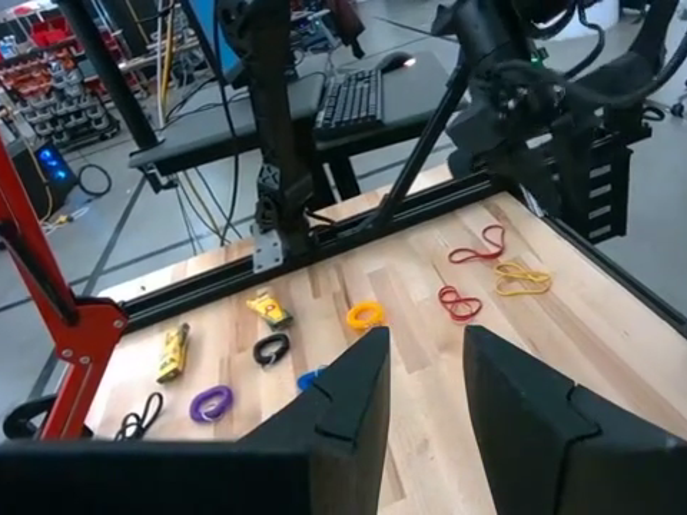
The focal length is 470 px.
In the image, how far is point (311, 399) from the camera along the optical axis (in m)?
0.07

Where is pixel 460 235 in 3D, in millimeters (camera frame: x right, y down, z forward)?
(183, -35, 711)

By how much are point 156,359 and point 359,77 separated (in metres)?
0.96

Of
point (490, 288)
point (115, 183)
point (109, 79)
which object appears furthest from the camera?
point (115, 183)

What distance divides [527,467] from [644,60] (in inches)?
15.37

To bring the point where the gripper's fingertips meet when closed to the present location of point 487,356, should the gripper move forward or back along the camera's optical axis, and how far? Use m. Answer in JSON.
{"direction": "back", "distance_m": 0.023}

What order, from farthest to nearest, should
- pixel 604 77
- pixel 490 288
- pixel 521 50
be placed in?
pixel 490 288 > pixel 521 50 > pixel 604 77

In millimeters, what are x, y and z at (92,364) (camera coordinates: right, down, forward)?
(-196, 84, 380)

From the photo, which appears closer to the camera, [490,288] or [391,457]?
[391,457]

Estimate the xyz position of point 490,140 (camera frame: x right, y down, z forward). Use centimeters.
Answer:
(12.2, -9.7, 37.7)

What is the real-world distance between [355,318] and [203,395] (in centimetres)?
21.4

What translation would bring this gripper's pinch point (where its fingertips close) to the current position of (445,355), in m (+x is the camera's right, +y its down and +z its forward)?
(0.098, 0.093, 0.419)

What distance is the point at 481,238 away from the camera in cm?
68.9

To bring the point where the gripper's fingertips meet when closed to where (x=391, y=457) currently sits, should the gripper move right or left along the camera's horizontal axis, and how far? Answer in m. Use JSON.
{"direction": "right", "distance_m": 0.027}

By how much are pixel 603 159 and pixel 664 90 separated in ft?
9.16

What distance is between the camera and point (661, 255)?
68.04 inches

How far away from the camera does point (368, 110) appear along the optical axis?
3.460 feet

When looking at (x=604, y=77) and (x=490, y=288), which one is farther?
(x=490, y=288)

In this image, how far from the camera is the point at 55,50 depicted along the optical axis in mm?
5572

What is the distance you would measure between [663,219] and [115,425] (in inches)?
84.70

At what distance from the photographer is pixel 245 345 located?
2.174 feet

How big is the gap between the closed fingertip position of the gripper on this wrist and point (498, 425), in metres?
0.03

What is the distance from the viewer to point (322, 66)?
136.7 centimetres

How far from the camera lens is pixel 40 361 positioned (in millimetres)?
2626

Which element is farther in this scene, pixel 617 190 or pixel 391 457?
pixel 617 190

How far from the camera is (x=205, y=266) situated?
0.87m

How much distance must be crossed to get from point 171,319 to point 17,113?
6.19 meters
